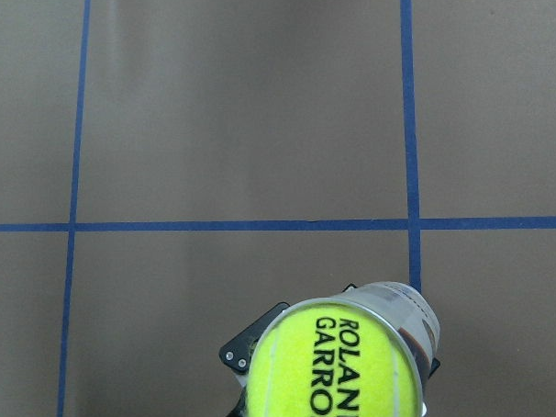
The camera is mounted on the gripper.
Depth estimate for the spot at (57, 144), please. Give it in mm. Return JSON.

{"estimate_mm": 542}

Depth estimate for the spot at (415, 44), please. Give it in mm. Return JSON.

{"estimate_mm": 393}

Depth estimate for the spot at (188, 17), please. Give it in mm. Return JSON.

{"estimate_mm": 488}

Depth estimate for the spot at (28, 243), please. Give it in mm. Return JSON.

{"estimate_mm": 543}

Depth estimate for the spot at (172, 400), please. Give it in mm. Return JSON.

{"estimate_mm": 448}

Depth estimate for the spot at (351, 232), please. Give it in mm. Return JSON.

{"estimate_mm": 397}

